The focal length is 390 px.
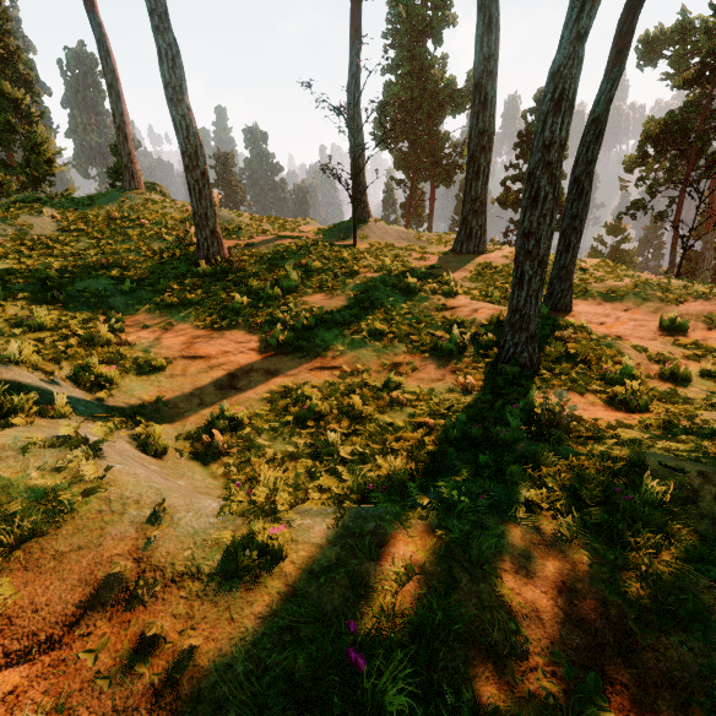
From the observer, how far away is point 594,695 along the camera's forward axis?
1.97 meters

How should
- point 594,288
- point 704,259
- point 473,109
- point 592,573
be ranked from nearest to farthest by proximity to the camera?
point 592,573 → point 594,288 → point 473,109 → point 704,259

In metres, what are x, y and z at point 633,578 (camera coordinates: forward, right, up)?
(2.66, 1.90, -1.52)

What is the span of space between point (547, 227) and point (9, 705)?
827 centimetres

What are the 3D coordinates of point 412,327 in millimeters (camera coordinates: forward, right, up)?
(9799, 1363, 741)

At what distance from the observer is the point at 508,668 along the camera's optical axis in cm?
205

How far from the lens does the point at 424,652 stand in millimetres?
1900

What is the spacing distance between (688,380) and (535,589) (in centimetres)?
751

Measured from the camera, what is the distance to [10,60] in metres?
41.9

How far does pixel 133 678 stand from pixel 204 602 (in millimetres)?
446

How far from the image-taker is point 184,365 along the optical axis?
8.23 meters

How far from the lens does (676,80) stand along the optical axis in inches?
1258

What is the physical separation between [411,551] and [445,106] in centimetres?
6290

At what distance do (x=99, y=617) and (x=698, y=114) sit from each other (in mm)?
47047

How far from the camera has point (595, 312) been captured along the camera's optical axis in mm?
12313

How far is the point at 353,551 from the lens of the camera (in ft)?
8.58

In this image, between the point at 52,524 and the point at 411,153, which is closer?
the point at 52,524

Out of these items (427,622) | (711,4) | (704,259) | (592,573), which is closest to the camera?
(427,622)

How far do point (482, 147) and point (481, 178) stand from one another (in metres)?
1.15

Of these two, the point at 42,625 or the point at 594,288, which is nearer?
the point at 42,625

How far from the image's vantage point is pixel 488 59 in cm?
1533

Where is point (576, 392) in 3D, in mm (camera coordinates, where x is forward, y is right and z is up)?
(7230, 4050, -651)

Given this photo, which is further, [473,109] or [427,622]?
[473,109]
